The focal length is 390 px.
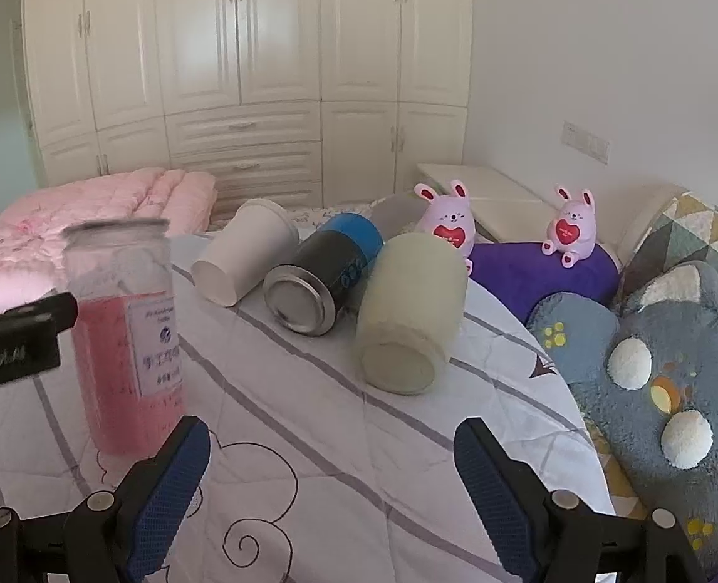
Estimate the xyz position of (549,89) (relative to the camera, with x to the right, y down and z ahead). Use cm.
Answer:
(74.6, -79.5, 122.5)

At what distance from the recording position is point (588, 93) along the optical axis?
3.363 ft

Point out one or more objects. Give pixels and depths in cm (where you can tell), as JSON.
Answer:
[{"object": "grey plush toy", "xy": [688, 407]}, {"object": "black-and-blue can-shaped cup", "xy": [328, 276], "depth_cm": 28.5}, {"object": "white paper cup", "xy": [247, 251], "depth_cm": 32.7}, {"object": "pale green cup", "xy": [410, 314], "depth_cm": 23.6}]

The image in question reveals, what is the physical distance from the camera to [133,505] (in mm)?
60

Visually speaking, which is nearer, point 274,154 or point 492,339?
point 492,339

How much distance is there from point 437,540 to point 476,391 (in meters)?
0.116

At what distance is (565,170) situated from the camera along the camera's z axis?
4.064 feet

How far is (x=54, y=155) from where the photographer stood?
153.1 centimetres

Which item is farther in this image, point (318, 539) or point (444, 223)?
point (444, 223)

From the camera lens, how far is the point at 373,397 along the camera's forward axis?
25.4cm

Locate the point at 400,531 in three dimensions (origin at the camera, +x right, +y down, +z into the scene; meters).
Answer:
(0.024, 0.123, 0.172)

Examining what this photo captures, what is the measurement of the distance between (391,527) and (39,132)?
93.29 inches

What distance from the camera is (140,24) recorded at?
1.328 m

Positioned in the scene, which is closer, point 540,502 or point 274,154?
point 540,502

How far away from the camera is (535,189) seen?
1.447 meters

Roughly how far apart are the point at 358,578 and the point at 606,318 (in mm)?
695

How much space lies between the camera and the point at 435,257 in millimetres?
277

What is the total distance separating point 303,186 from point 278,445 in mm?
1895
